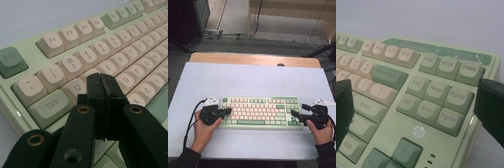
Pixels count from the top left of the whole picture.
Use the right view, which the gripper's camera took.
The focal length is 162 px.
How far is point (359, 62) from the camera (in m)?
0.19
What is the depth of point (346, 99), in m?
0.09
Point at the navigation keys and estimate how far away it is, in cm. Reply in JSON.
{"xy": [433, 100], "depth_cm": 13.7}
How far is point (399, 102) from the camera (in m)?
0.14
